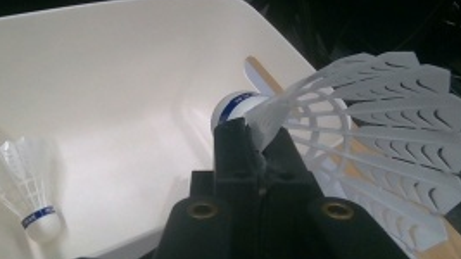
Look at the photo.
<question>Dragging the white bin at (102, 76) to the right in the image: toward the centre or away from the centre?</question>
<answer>Toward the centre.</answer>
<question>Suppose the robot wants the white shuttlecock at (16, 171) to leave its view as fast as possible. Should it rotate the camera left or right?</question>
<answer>Right.</answer>
